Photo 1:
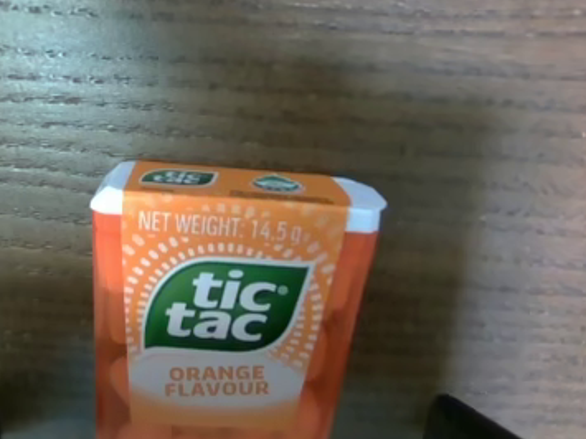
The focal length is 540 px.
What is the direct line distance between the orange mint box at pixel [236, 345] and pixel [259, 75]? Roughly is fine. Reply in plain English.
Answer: In the real scene, the orange mint box at pixel [236, 345] and pixel [259, 75] are separated by 40 millimetres, point to point.
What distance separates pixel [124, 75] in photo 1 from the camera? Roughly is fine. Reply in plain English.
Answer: The picture puts pixel [124, 75] in photo 1 at a depth of 77 millimetres.
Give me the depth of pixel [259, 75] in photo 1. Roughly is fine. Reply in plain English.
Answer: The camera sees pixel [259, 75] in photo 1 at a depth of 80 millimetres.
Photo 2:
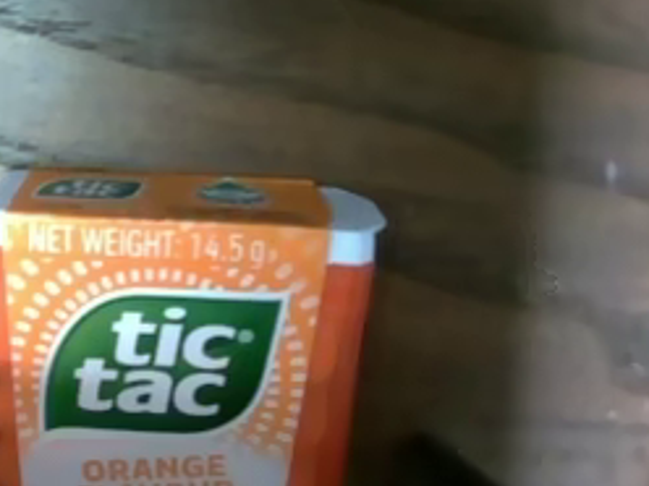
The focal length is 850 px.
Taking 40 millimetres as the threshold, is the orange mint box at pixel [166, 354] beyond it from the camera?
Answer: Yes.
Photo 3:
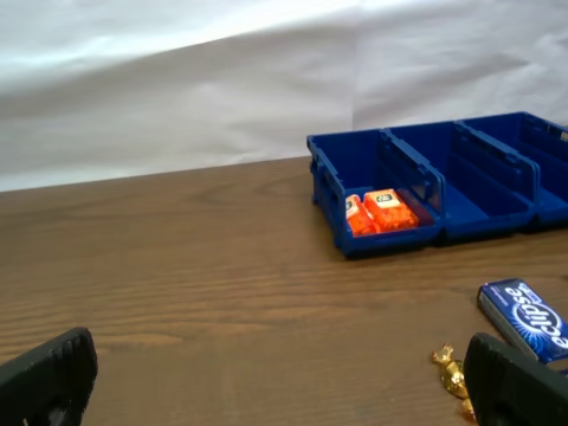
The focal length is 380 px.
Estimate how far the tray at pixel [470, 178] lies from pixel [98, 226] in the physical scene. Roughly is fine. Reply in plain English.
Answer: From pixel [98, 226] to the tray at pixel [470, 178] it is 471 millimetres.
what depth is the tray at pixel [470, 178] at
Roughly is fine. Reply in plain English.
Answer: The z-distance from the camera to the tray at pixel [470, 178] is 477 millimetres.
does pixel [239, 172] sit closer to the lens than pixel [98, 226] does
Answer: No.
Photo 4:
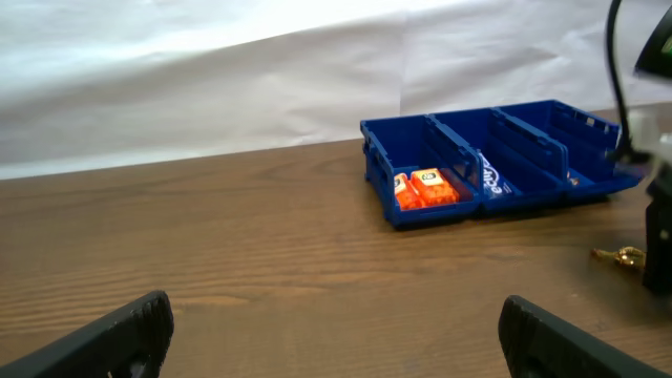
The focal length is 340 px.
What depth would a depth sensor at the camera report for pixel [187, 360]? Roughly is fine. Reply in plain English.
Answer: Relative to the camera, pixel [187, 360] sits at a depth of 274 millimetres.
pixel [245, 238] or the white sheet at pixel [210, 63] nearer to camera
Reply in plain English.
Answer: Of pixel [245, 238] and the white sheet at pixel [210, 63], the lower depth value goes to pixel [245, 238].
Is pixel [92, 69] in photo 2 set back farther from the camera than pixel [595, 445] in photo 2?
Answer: No.
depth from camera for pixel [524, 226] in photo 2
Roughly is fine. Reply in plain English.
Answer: Relative to the camera, pixel [524, 226] in photo 2 sits at a depth of 99 millimetres.
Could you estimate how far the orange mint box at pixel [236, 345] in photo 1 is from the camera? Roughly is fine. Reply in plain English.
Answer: The distance between the lens and the orange mint box at pixel [236, 345] in photo 1 is 77 millimetres.
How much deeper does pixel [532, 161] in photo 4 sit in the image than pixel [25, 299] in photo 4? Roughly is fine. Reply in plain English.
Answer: The additional distance from the camera to pixel [532, 161] in photo 4, beyond pixel [25, 299] in photo 4, is 75 millimetres.
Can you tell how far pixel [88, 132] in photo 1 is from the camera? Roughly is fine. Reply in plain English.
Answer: The distance from the camera to pixel [88, 132] in photo 1 is 78 millimetres.
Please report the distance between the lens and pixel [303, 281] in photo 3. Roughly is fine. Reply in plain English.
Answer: The range from the camera to pixel [303, 281] in photo 3 is 378 millimetres.
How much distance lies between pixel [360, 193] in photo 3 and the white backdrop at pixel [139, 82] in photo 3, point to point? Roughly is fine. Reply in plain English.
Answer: The vector from pixel [360, 193] in photo 3 to the white backdrop at pixel [139, 82] in photo 3 has a length of 348 millimetres.
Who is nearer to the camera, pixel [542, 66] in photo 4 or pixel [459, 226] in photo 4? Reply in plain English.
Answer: Weighing pixel [542, 66] in photo 4 against pixel [459, 226] in photo 4 for camera distance, the nearer is pixel [459, 226] in photo 4.
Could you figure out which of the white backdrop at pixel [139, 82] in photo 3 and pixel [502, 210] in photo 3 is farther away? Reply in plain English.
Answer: Between pixel [502, 210] in photo 3 and the white backdrop at pixel [139, 82] in photo 3, the one that lies farther from the camera is the white backdrop at pixel [139, 82] in photo 3.
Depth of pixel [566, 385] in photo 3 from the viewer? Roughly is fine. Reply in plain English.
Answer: Pixel [566, 385] in photo 3 has a depth from the camera of 70 millimetres.
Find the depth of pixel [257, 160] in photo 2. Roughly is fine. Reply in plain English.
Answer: The camera is separated from pixel [257, 160] in photo 2 by 92 millimetres.
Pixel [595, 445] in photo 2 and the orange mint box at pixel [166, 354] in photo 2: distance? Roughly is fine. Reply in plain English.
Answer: Measured point to point, pixel [595, 445] in photo 2 and the orange mint box at pixel [166, 354] in photo 2 are 58 millimetres apart.
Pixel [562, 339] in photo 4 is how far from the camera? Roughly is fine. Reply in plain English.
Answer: Pixel [562, 339] in photo 4 appears at a camera distance of 68 millimetres.
